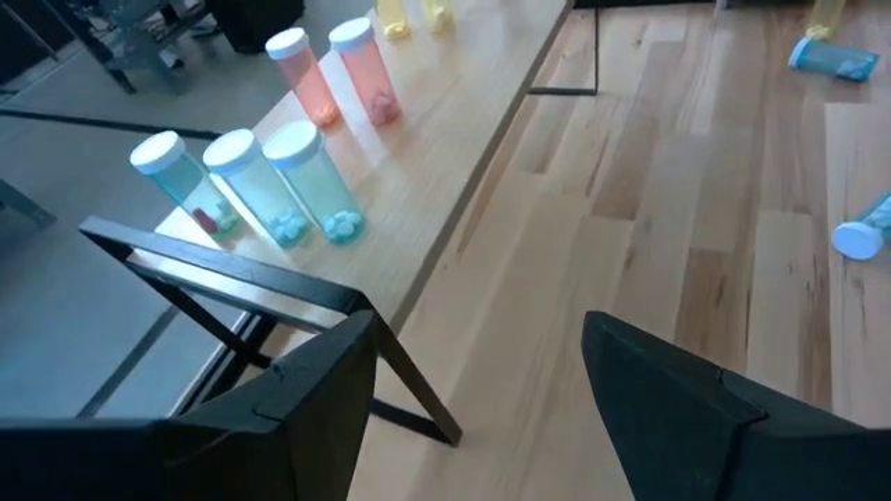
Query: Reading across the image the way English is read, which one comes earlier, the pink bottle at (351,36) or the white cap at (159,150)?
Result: The white cap
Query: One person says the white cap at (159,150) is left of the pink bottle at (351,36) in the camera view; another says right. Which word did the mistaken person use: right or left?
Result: Right
